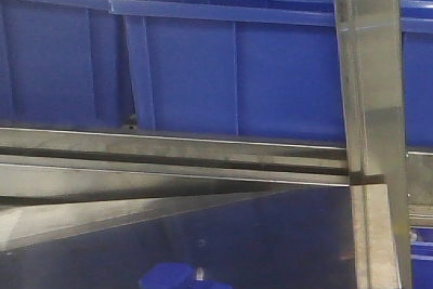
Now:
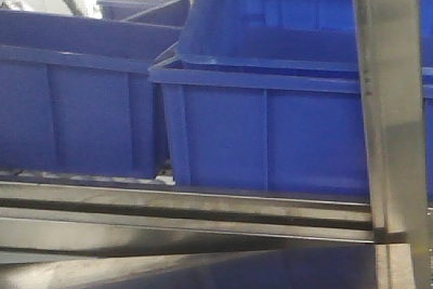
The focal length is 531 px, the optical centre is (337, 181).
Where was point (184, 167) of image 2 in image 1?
[148, 109]
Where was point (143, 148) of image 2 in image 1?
[106, 94]
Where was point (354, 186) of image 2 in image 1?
[330, 132]
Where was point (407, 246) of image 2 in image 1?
[384, 187]
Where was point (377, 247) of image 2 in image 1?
[353, 189]
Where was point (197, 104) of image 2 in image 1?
[162, 41]
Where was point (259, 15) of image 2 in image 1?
out of view
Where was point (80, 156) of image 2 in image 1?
[38, 101]
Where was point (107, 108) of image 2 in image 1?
[66, 49]
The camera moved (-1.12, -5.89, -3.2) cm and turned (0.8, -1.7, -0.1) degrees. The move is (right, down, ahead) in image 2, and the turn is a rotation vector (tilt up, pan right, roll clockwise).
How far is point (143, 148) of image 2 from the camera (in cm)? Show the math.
Match in image 1: (106, 94)
Lens distortion: small
Without the rotation = (106, 94) rotated by (-0.8, 1.7, 0.1) degrees = (125, 102)
Disparity in y = 102 - 148 = -46 px
Pixels from centre = 102 - 181 = -79 px
Depth = (focal length * move down - pixels from centre * move ahead) / disparity = (531 * (-5.89) - (-79) * (-3.2)) / (-46) = (-3127.59 - 252.8) / (-46) = -3380.39 / (-46) = 73.5 cm
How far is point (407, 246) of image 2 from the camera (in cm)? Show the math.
Match in image 1: (384, 187)
Lens distortion: small
Without the rotation = (384, 187) rotated by (-0.8, 1.7, 0.1) degrees = (400, 195)
Disparity in y = 195 - 246 = -51 px
Pixels from centre = 195 - 181 = 14 px
Depth = (focal length * move down - pixels from centre * move ahead) / disparity = (531 * (-5.89) - 14 * (-3.2)) / (-51) = (-3127.59 - (-44.8)) / (-51) = -3082.79 / (-51) = 60.4 cm
